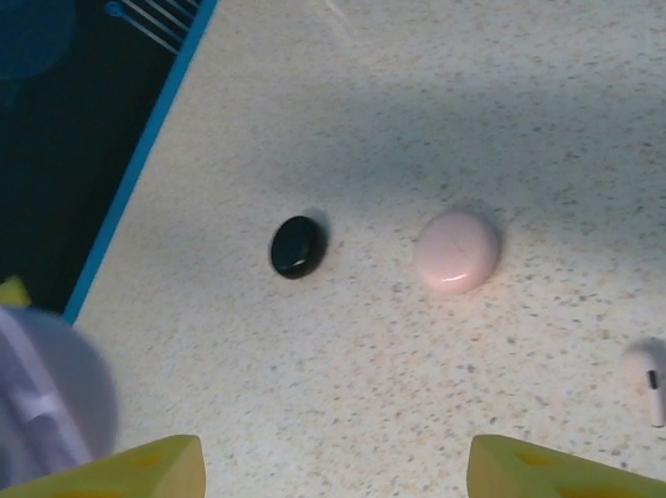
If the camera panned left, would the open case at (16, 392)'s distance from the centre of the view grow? no
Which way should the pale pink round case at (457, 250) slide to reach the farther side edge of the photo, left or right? left
